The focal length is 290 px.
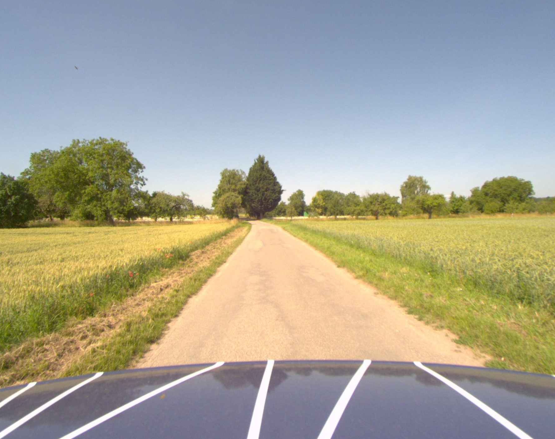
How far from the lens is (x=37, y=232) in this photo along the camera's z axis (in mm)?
27240

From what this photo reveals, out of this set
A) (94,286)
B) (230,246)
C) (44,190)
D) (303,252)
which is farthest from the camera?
(44,190)

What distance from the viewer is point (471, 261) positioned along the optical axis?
7.35m

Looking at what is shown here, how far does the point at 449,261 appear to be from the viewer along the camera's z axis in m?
7.32

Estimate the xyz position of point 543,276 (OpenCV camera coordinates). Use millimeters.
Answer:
(5200, 1114, 5715)

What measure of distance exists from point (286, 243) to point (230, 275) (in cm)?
1001

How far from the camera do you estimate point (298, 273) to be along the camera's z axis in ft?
28.3

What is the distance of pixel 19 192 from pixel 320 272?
47983mm

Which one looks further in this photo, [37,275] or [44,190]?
[44,190]

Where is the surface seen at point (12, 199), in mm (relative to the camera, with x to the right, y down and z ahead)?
(-36046, -2667, 37942)

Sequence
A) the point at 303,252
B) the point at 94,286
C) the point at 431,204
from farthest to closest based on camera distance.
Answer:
1. the point at 431,204
2. the point at 303,252
3. the point at 94,286

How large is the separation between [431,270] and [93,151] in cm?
5204

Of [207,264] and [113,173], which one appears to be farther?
[113,173]

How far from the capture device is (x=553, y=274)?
5.59 m

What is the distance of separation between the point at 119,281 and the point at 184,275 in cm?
215

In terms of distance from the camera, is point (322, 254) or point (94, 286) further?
point (322, 254)

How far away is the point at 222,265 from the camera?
972 cm

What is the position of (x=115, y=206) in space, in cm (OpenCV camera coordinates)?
(-2463, -205, 4272)

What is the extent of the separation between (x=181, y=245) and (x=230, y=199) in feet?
123

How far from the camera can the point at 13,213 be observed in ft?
124

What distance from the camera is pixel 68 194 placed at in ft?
150

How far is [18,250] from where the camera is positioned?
13.9 meters

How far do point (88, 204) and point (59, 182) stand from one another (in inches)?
204
